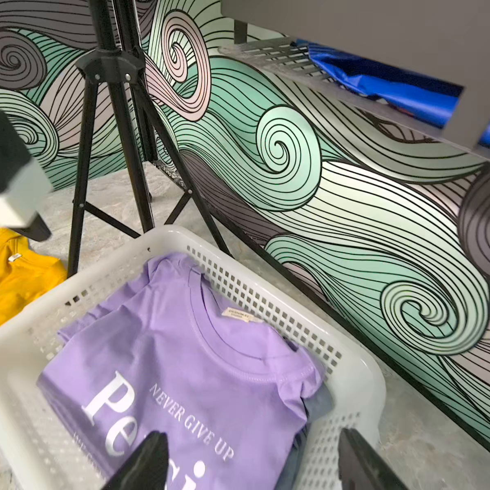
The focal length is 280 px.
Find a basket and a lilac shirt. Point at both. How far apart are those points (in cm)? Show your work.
Basket: pixel (47, 460), depth ≈ 23.1 cm
Lilac shirt: pixel (167, 366), depth ≈ 32.8 cm
Gap in the image plane ≈ 8.2 cm
Depth gap = 32.8 - 23.1 = 9.7 cm
Straight-line distance = √(gap in the image plane² + depth gap²) = √(8.2² + 9.7²) = 12.7 cm
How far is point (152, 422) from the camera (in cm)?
29.0
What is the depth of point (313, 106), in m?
0.372
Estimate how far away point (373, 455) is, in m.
0.072
